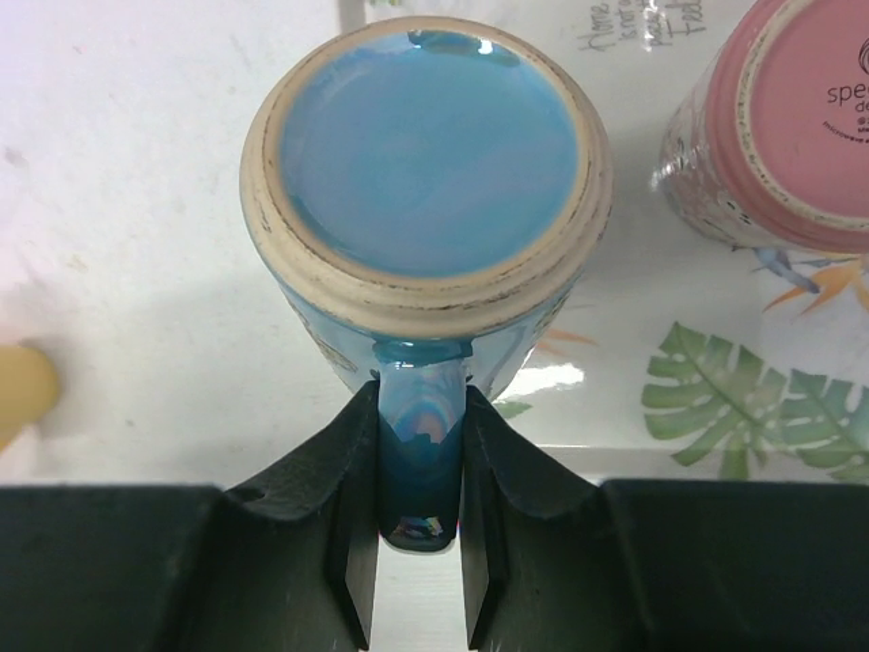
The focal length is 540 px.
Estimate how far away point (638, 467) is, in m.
0.296
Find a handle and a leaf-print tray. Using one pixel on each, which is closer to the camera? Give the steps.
Handle: at (421, 404), depth ≈ 11.2 cm
Leaf-print tray: at (698, 359), depth ≈ 27.6 cm
Compare the depths: 11.2 < 27.6
Closer: handle
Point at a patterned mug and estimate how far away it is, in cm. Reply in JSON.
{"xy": [427, 163], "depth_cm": 10.9}
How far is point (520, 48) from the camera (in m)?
0.119
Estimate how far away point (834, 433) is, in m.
0.263
